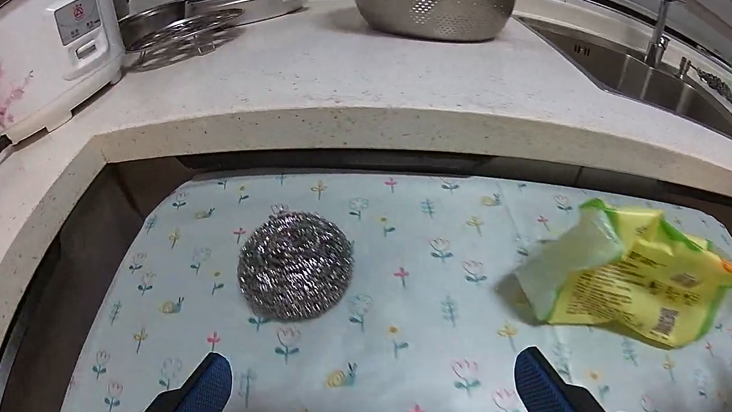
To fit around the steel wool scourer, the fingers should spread 7 cm.
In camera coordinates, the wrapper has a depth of 17 cm.
